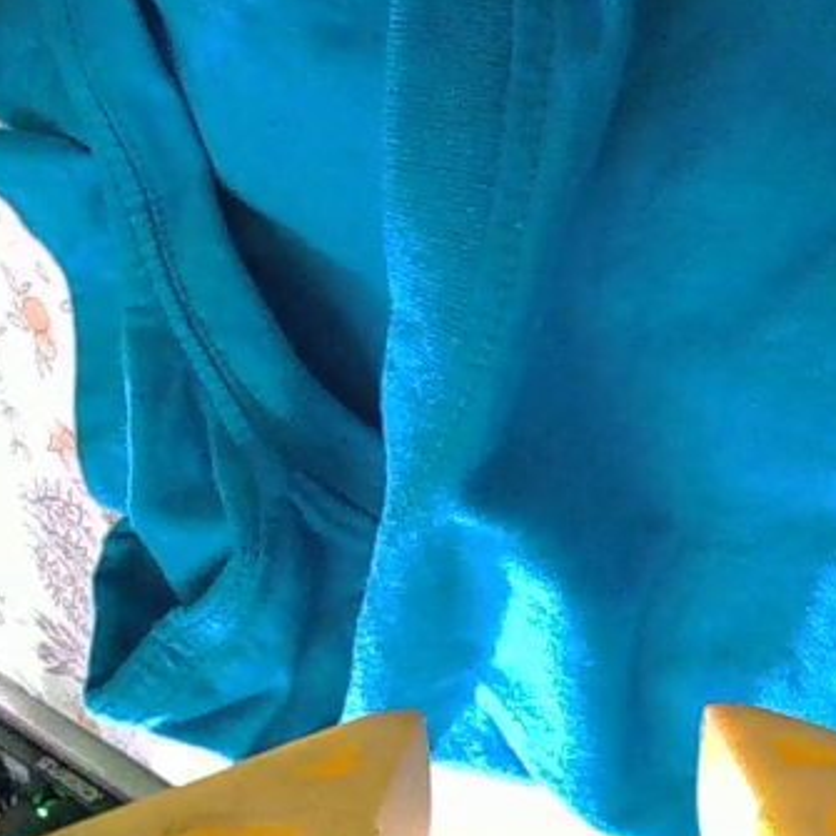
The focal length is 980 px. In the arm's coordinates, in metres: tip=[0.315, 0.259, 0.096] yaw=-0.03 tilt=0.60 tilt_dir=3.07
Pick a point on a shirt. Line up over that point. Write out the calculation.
Shirt: at (747, 413)
Where the gripper would land: (806, 483)
Offset right in the picture ≈ -0.009 m
Offset up in the picture ≈ 0.009 m
Picture right, in the arm's axes = (cos(yaw), sin(yaw)) = (cos(-0.03), sin(-0.03)) = (1.000, -0.030)
Picture up, in the arm's axes = (-sin(yaw), cos(yaw)) = (0.030, 1.000)
Move = offset right * picture right + offset up * picture up = -0.009 * (1.000, -0.030) + 0.009 * (0.030, 1.000) = (-0.009, 0.009) m
New position = tip + move = (0.315, 0.259) + (-0.009, 0.009) = (0.306, 0.268) m
Distance to move = sqrt((-0.009)^2 + 0.009^2) = 0.013 m
Lined up to begin with (within 0.02 m)? 0.013 < 0.02, so yes
